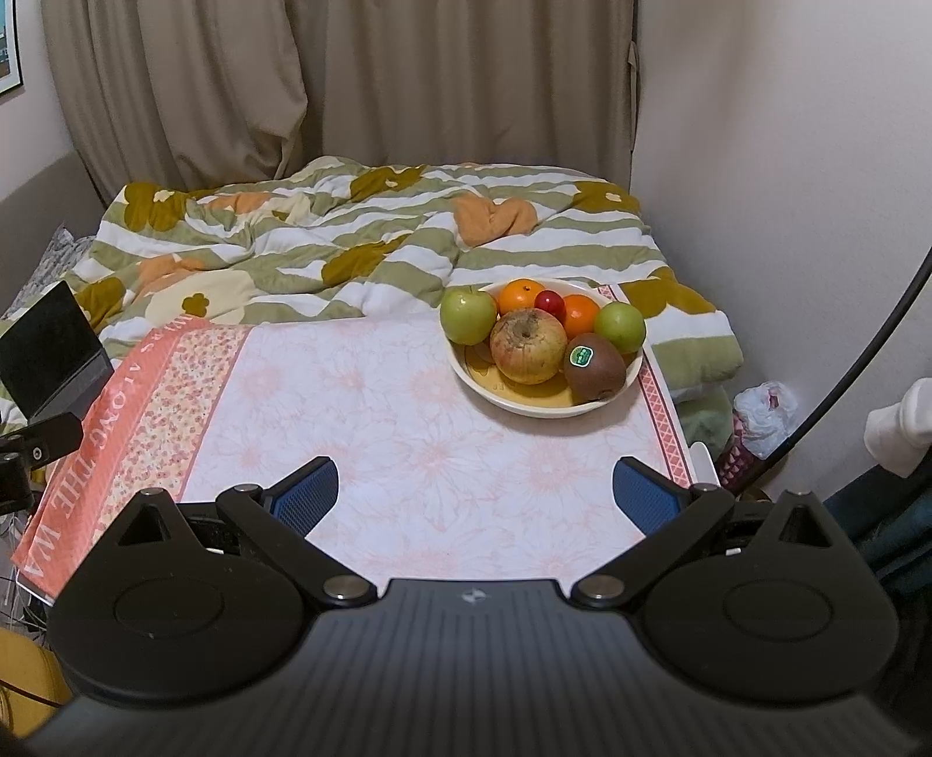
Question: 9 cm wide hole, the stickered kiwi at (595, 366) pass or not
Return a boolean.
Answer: True

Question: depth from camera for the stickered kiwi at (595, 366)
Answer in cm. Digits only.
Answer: 35.9

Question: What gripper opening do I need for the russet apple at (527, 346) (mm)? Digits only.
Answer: 70

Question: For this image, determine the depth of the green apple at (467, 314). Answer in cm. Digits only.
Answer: 40.6

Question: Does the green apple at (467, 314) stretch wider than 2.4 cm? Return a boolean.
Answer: True

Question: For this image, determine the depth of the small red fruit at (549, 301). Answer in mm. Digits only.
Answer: 425

